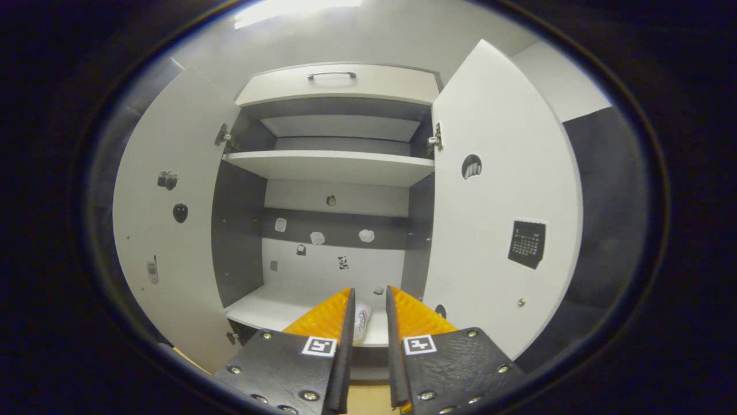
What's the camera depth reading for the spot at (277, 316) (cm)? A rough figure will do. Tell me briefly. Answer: Depth: 38 cm.
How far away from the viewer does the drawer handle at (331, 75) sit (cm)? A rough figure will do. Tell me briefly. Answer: The drawer handle at (331, 75) sits about 33 cm away.
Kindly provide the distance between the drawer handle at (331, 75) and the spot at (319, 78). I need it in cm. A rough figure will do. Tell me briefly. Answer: Best guess: 3 cm.
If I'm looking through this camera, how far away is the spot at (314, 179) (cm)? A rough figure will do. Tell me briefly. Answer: 57 cm.
